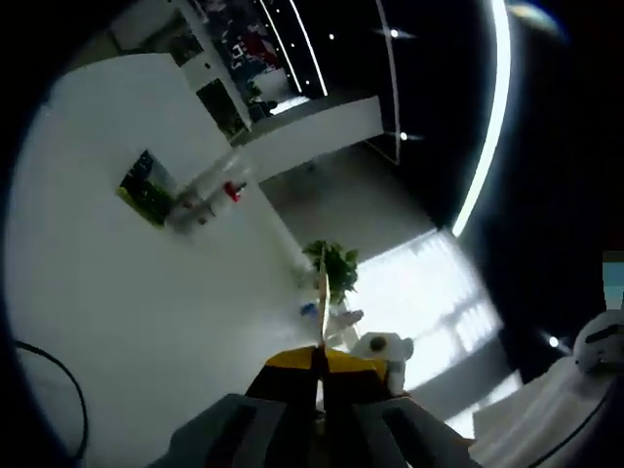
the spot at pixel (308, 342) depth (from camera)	0.824m
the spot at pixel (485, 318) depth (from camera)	1.996m
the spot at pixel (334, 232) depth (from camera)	2.883m
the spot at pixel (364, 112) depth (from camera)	2.311m
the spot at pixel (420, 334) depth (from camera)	2.137m
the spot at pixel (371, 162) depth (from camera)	3.293m
